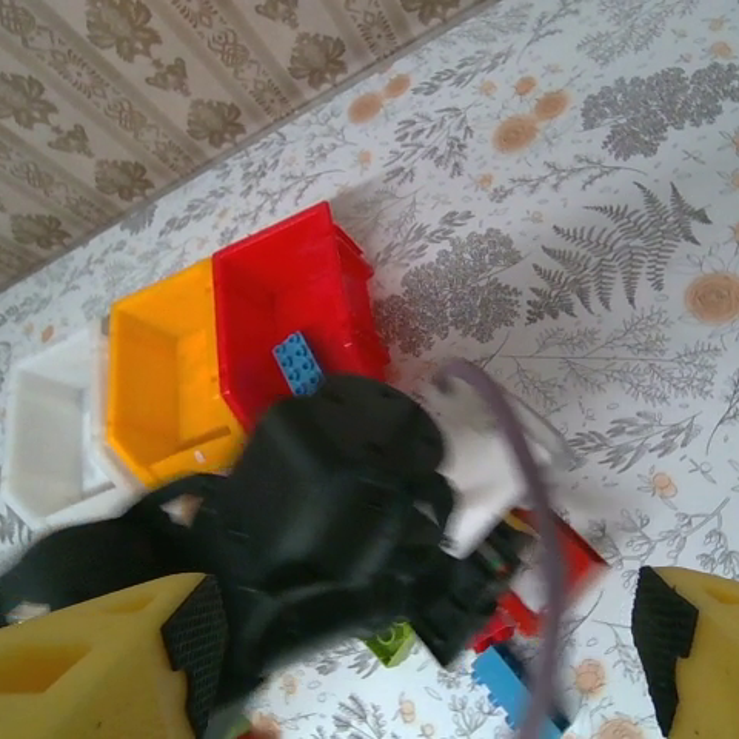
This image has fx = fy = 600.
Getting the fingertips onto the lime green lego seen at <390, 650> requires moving 0.020m to the left, 0.281m down and 0.224m forward.
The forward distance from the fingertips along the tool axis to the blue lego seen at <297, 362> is 0.412m.
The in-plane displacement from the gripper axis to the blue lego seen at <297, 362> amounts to 0.105m to the left and 0.146m down.
